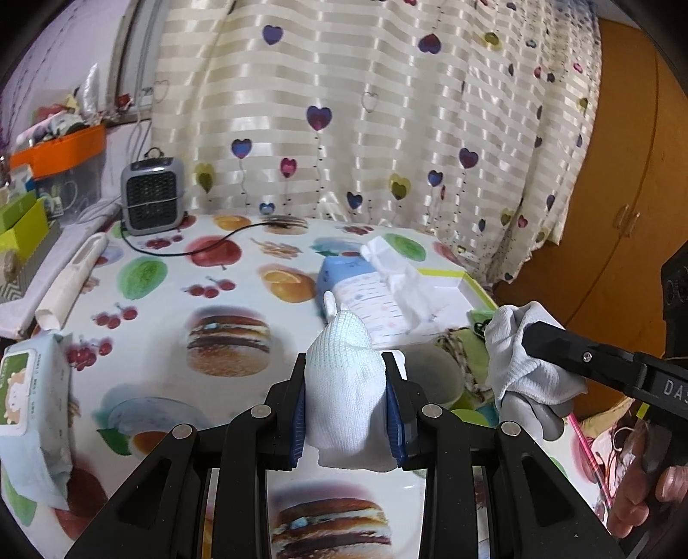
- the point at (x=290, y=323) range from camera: 11.9 inches.
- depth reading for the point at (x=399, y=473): 7.4 inches.
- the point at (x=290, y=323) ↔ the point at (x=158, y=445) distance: 9.8 inches.
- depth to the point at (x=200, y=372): 8.7 inches.
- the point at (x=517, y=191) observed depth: 29.8 inches.
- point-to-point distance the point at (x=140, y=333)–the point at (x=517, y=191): 42.6 inches.
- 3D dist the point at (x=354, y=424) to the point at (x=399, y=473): 6.3 inches.
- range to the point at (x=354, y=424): 3.3 inches.
